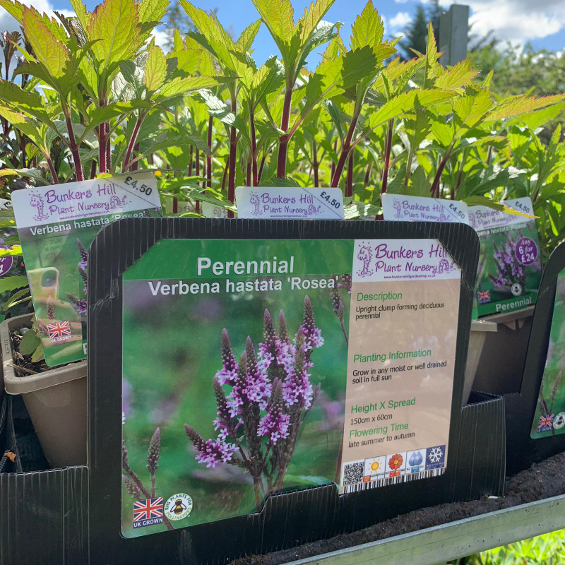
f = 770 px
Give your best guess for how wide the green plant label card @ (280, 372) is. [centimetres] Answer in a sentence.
Side to side, the width of the green plant label card @ (280, 372) is about 23.5cm.
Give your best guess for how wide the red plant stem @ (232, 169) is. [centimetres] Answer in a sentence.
Side to side, the width of the red plant stem @ (232, 169) is about 0.5cm.
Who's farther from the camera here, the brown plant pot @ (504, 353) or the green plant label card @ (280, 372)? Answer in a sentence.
Between the brown plant pot @ (504, 353) and the green plant label card @ (280, 372), the greater distance from the camera belongs to the brown plant pot.
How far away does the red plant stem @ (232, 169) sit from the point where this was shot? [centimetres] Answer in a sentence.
The red plant stem @ (232, 169) is at a depth of 58.4cm.
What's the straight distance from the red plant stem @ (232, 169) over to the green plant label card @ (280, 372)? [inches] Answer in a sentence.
The straight-line distance between the red plant stem @ (232, 169) and the green plant label card @ (280, 372) is 6.6in.
